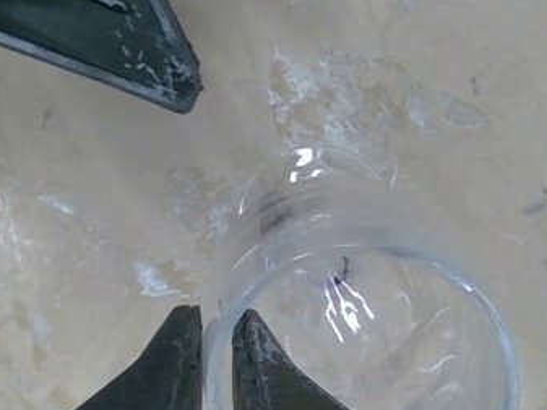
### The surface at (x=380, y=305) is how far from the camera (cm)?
37.6

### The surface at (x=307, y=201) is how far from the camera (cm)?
38.3

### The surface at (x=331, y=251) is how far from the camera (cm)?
38.1

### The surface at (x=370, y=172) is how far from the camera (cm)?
38.1

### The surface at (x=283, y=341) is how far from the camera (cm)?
37.9

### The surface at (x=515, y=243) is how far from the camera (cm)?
37.4

